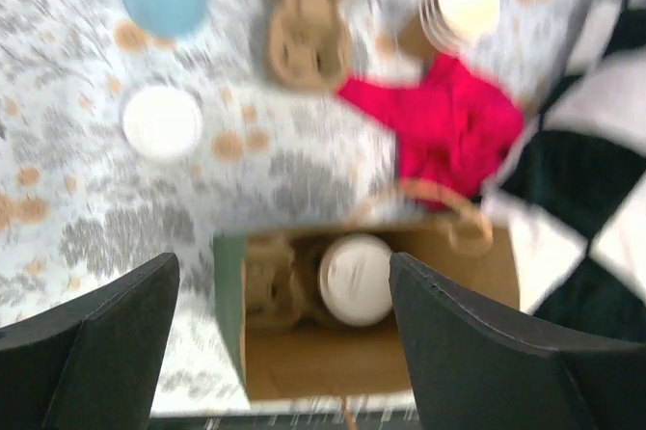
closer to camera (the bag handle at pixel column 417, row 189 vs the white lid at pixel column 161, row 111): The white lid.
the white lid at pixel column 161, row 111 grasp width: 9.2 centimetres.
